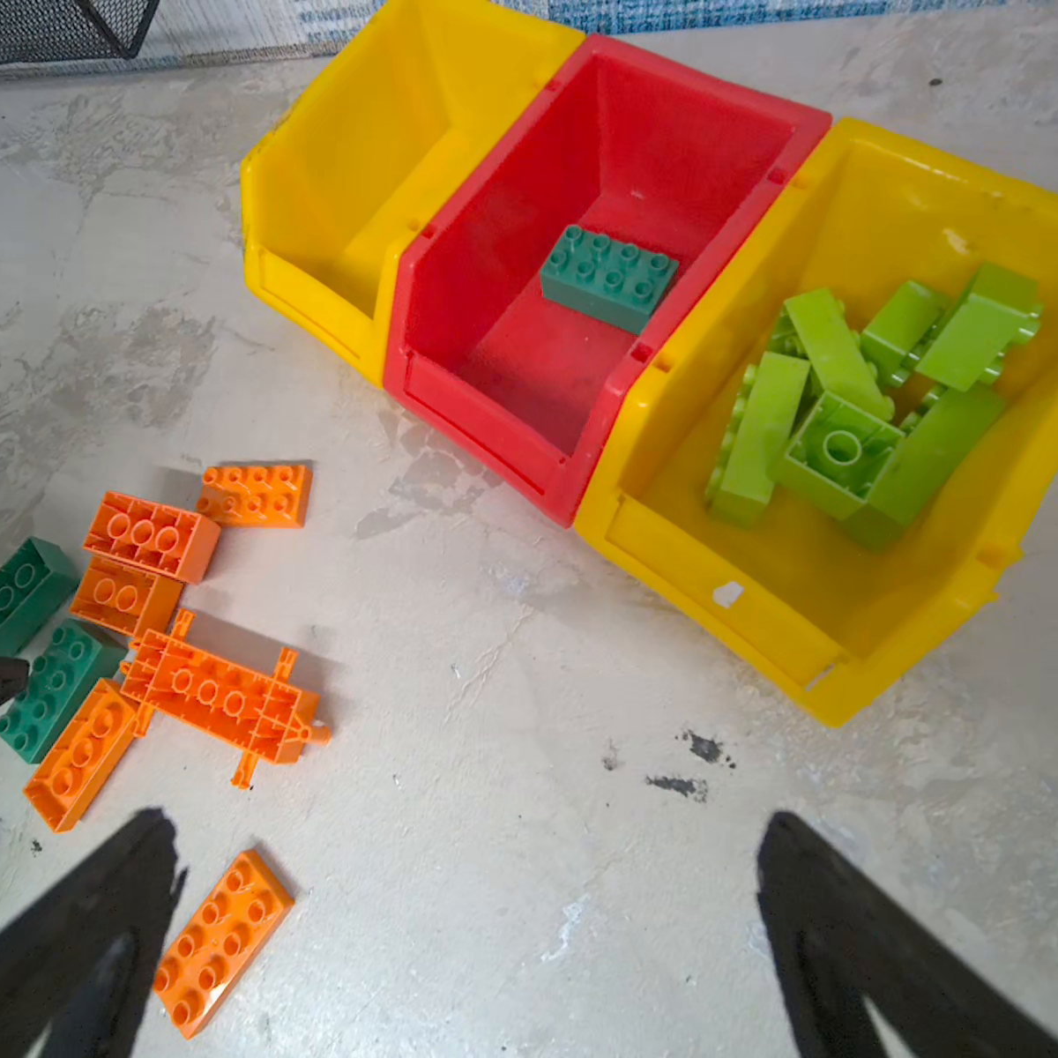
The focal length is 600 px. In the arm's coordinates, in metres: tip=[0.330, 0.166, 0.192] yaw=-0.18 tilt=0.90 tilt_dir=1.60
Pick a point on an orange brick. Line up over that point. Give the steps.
Orange brick: pixel (249, 901)
Spot straight below the gripper: (564, 819)
Offset right in the picture: about -0.137 m
Offset up in the picture: about -0.031 m
Picture right, in the arm's axes = (cos(yaw), sin(yaw)) = (cos(-0.18), sin(-0.18)) = (0.984, -0.179)
Picture up, in the arm's axes = (-sin(yaw), cos(yaw)) = (0.179, 0.984)
Move = offset right * picture right + offset up * picture up = -0.137 * (0.984, -0.179) + (-0.031) * (0.179, 0.984) = (-0.140, -0.006) m
Target = tip + move = (0.330, 0.166) + (-0.140, -0.006) = (0.190, 0.160) m
Length of the move = sqrt((-0.140)^2 + (-0.006)^2) = 0.140 m
Lined up before moving (within 0.02 m)? 0.140 >= 0.02, so no
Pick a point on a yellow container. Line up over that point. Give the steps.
Yellow container: pixel (884, 214)
Spot straight below the gripper: (564, 819)
Offset right in the picture: about 0.149 m
Offset up in the picture: about 0.209 m
Picture right, in the arm's axes = (cos(yaw), sin(yaw)) = (cos(-0.18), sin(-0.18)) = (0.984, -0.179)
Picture up, in the arm's axes = (-sin(yaw), cos(yaw)) = (0.179, 0.984)
Move = offset right * picture right + offset up * picture up = 0.149 * (0.984, -0.179) + 0.209 * (0.179, 0.984) = (0.184, 0.179) m
Target = tip + move = (0.330, 0.166) + (0.184, 0.179) = (0.514, 0.345) m
Length of the move = sqrt(0.184^2 + 0.179^2) = 0.257 m
Lined up before moving (within 0.02 m)? 0.257 >= 0.02, so no
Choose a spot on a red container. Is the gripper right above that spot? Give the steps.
Red container: pixel (649, 152)
Spot straight below the gripper: (564, 819)
Offset right in the picture: about 0.067 m
Offset up in the picture: about 0.284 m
Picture right, in the arm's axes = (cos(yaw), sin(yaw)) = (cos(-0.18), sin(-0.18)) = (0.984, -0.179)
Picture up, in the arm's axes = (-sin(yaw), cos(yaw)) = (0.179, 0.984)
Move = offset right * picture right + offset up * picture up = 0.067 * (0.984, -0.179) + 0.284 * (0.179, 0.984) = (0.117, 0.267) m
Target = tip + move = (0.330, 0.166) + (0.117, 0.267) = (0.447, 0.433) m
Length of the move = sqrt(0.117^2 + 0.267^2) = 0.292 m
Lined up (within 0.02 m)? 0.292 >= 0.02, so no
